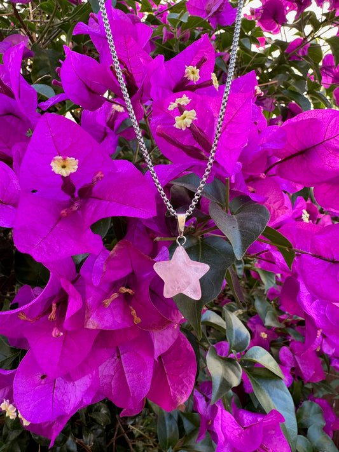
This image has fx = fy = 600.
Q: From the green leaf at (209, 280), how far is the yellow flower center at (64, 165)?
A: ~2.8 inches
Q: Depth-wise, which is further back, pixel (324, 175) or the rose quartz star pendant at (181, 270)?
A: Pixel (324, 175)
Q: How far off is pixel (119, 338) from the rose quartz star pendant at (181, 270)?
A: ~2.1 inches
